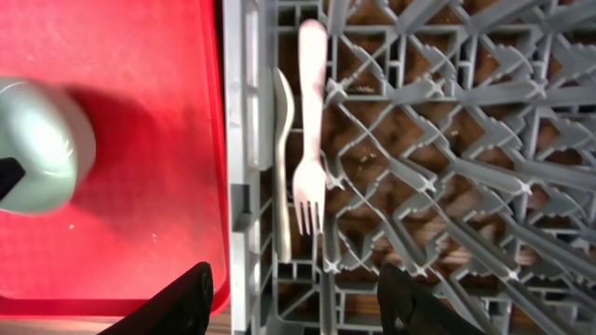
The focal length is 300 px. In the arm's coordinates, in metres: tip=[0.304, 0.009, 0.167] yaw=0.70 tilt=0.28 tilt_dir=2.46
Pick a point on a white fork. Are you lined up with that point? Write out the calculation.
White fork: at (309, 175)
Where the gripper would land: (306, 186)
Offset right in the picture ~ 0.002 m
Offset up in the picture ~ 0.009 m
Picture right, in the arm's axes = (cos(yaw), sin(yaw)) = (cos(0.70), sin(0.70)) = (0.765, 0.644)
Picture up, in the arm's axes = (-sin(yaw), cos(yaw)) = (-0.644, 0.765)
Move = offset right * picture right + offset up * picture up = 0.002 * (0.765, 0.644) + 0.009 * (-0.644, 0.765) = (-0.004, 0.008) m
Target = tip + move = (0.304, 0.009) + (-0.004, 0.008) = (0.300, 0.017) m
Length of the move = sqrt((-0.004)**2 + 0.008**2) = 0.009 m
Lined up (within 0.02 m)? 0.009 < 0.02, so yes
